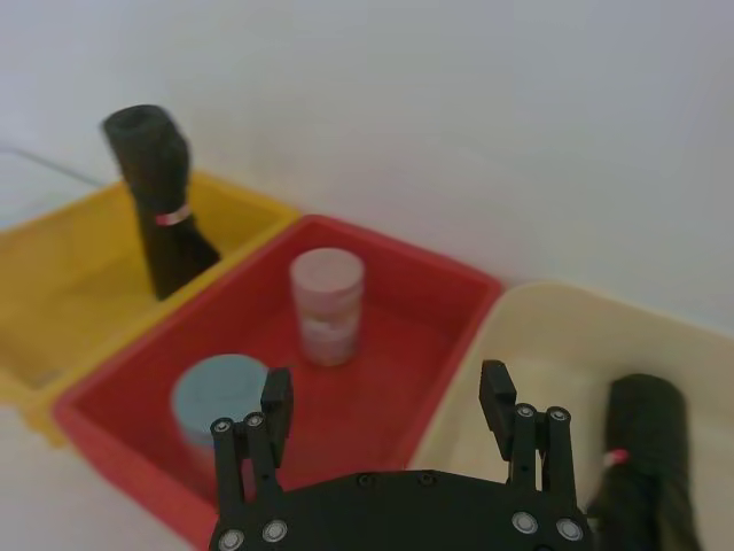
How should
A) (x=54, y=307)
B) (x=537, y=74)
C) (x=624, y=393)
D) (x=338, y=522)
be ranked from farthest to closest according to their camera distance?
(x=54, y=307)
(x=624, y=393)
(x=537, y=74)
(x=338, y=522)

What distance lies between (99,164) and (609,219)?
0.552m

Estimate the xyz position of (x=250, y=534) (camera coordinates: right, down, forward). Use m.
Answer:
(-0.026, 0.058, 0.100)

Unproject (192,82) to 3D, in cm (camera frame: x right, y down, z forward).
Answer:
(-15.8, -17.3, 40.1)

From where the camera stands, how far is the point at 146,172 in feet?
1.016

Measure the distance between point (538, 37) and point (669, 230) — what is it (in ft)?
0.468

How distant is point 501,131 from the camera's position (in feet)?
0.973

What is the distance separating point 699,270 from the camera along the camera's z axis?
282 millimetres

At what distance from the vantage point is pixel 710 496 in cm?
28.6

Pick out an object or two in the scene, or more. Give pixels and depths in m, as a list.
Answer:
- garbage bag (649, 459): 0.265 m

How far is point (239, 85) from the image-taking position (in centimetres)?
37.9

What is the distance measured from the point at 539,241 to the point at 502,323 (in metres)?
0.066

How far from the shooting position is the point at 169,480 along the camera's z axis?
0.682ft

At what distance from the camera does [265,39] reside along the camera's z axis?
344 millimetres

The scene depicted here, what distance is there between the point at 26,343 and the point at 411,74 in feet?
1.169

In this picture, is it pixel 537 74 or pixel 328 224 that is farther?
pixel 328 224

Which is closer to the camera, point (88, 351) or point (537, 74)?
point (537, 74)

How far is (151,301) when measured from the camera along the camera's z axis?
1.293 feet
